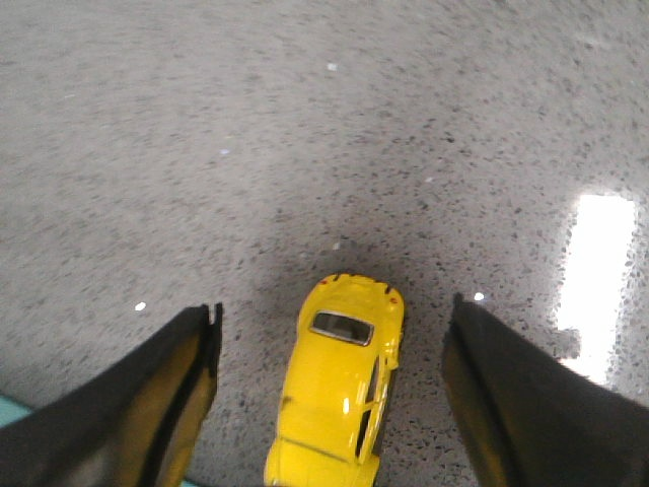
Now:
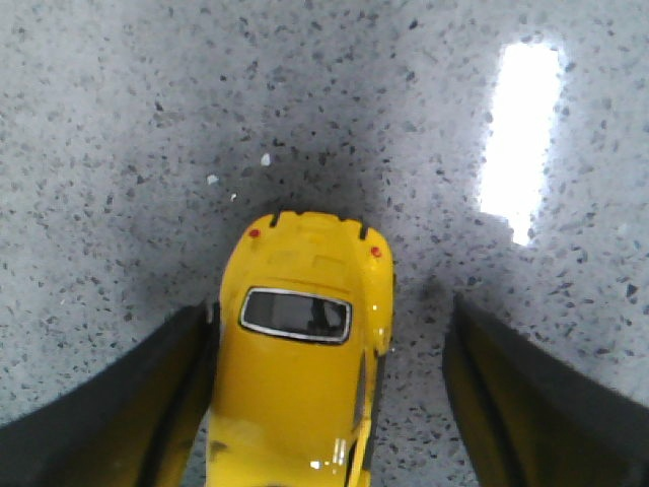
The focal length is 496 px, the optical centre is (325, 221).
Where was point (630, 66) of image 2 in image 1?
[553, 213]
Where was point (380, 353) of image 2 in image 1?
[390, 365]
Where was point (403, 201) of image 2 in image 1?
[415, 279]
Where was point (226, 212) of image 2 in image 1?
[307, 276]
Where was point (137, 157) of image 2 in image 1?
[261, 238]
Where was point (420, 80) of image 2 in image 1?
[430, 209]
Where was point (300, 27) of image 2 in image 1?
[365, 175]
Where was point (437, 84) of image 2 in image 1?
[440, 213]
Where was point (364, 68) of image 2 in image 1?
[398, 200]
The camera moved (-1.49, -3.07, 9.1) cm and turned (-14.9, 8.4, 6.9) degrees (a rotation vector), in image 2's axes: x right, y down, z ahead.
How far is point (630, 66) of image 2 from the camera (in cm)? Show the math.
Same point in image 1: (553, 213)
Lens distortion: small
Corrected for the turn = (553, 213) rotated by (14.9, -8.4, -6.9) degrees = (467, 61)
Parallax in x = 467 − 630 = -163 px
Pixels from centre = 467 − 325 = 142 px
Depth = (focal length × move right − pixels from centre × move ahead) / parallax = (496 × (-1.49) − 142 × 9.1) / (-163) = (-739.04 − 1292.2) / (-163) = -2031.24 / (-163) = 12.5 cm
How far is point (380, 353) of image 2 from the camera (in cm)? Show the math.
Same point in image 1: (390, 365)
Lens distortion: small
Corrected for the turn = (390, 365) rotated by (14.9, -8.4, -6.9) degrees = (324, 227)
Parallax in y = 227 − 353 = -126 px
Pixels from centre = 227 − 221 = 6 px
Depth = (focal length × move down − pixels from centre × move ahead) / parallax = (496 × (-3.07) − 6 × 9.1) / (-126) = (-1522.72 − 54.6) / (-126) = -1577.32 / (-126) = 12.5 cm
